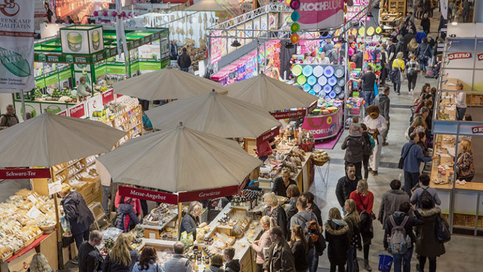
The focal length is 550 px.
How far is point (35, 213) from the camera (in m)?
8.883
